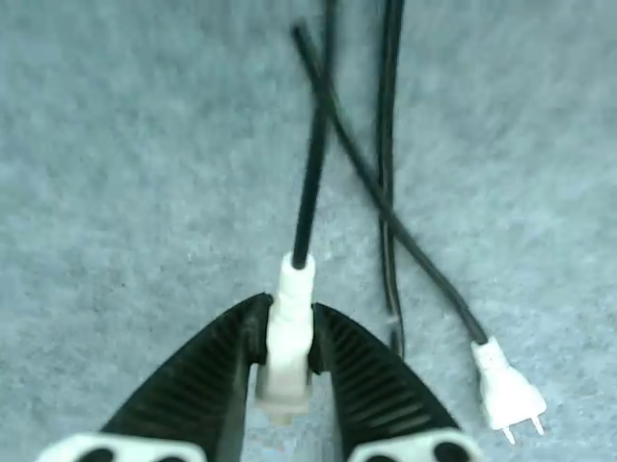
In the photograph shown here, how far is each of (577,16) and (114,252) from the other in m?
0.170

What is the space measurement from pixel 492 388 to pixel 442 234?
0.074 m

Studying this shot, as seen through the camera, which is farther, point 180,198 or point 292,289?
point 180,198

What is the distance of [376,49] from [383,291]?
88mm

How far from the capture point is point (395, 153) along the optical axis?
0.473 feet

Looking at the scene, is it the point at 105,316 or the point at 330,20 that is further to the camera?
the point at 105,316

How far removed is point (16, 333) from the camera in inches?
7.09

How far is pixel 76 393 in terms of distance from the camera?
19.4 centimetres

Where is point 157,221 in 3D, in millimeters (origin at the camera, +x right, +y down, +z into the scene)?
(-58, -4, 156)

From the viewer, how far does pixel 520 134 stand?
5.54 inches

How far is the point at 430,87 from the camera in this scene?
134 mm

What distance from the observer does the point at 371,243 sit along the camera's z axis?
160 millimetres

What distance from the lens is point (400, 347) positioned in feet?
0.585

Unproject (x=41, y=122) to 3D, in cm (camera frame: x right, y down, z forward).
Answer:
(-8.9, -3.5, 14.0)

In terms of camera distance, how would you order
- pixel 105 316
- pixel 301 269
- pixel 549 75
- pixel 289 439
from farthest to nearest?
pixel 289 439, pixel 105 316, pixel 549 75, pixel 301 269

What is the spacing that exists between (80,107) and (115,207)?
35 millimetres

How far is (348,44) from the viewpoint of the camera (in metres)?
0.128
